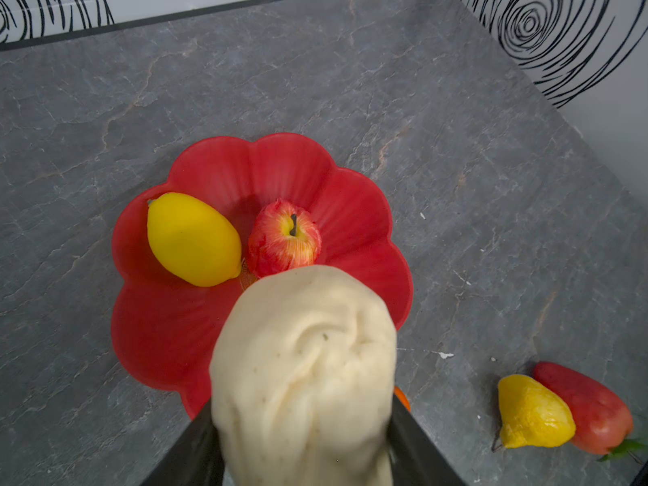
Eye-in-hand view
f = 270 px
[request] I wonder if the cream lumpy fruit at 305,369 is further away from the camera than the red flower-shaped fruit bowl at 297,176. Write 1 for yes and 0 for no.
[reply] 0
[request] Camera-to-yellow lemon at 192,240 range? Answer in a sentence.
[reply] The camera is 8.2 in from the yellow lemon at 192,240.
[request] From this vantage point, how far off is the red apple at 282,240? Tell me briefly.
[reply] Somewhere near 8.6 in.
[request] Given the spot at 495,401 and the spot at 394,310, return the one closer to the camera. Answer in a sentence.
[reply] The spot at 394,310 is closest.
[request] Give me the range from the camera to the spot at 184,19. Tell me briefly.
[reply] About 14.6 in from the camera.
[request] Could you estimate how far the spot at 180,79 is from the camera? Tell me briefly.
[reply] Estimated at 13.2 in.
